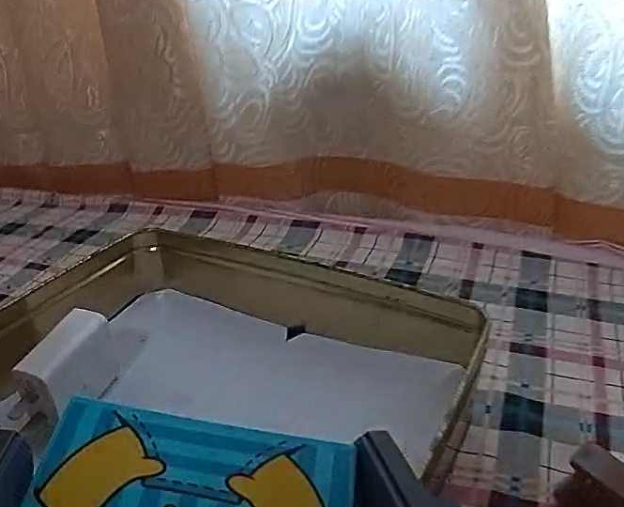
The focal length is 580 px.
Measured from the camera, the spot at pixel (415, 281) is 14.1 in away.
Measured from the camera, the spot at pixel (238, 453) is 4.3 in away.
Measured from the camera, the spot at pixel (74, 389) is 8.9 in away.
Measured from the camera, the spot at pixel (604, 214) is 15.4 in away.
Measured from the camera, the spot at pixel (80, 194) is 20.3 in away.
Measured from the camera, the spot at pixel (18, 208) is 19.7 in away.
